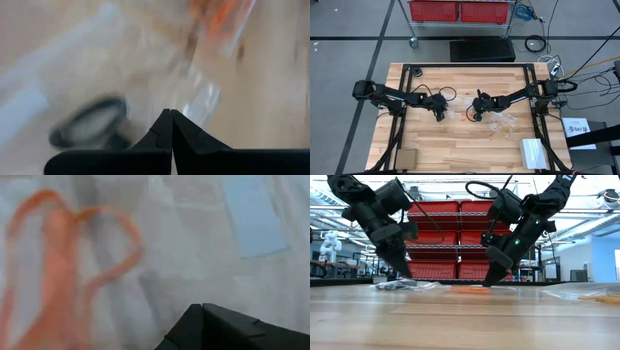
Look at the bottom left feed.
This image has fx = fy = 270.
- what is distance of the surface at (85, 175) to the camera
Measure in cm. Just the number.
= 14.3
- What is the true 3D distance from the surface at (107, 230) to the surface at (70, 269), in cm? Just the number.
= 2.5
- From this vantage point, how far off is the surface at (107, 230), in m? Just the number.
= 0.131
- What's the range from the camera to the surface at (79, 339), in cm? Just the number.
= 11.4
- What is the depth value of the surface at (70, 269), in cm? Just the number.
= 12.5
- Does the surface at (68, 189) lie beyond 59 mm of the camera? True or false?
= True
